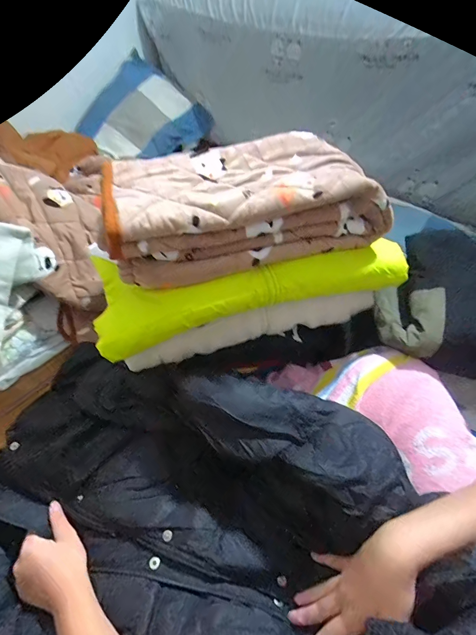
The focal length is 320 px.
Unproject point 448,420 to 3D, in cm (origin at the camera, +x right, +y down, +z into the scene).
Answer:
(30.4, 14.8, 46.4)

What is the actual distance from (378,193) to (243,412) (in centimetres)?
34.5

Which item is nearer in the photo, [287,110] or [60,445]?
[60,445]

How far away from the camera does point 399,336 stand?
0.521 metres

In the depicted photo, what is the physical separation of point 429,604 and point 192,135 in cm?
147.9

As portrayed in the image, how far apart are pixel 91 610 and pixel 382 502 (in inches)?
13.51

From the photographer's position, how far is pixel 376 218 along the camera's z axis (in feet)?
1.545

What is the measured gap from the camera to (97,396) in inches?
20.98

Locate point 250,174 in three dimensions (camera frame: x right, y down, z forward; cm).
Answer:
(1.9, -21.1, 47.4)

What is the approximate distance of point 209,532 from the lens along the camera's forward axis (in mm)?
420

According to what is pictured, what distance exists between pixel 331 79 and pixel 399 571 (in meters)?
1.105

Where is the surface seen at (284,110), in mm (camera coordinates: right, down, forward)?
(165, -739, 1151)

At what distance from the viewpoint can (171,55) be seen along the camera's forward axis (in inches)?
49.25

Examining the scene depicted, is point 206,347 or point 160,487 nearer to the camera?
point 160,487

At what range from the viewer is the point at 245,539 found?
1.386 feet

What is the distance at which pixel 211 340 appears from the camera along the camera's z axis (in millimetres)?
542

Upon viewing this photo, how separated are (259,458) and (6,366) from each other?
1.962ft

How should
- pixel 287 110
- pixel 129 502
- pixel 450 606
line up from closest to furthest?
pixel 450 606 → pixel 129 502 → pixel 287 110

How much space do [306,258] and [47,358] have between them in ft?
2.151

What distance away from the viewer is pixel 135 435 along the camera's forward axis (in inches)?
19.61

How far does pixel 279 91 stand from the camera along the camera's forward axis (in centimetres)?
111.2

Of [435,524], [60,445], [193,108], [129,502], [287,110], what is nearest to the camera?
[435,524]

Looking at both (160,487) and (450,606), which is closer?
(450,606)
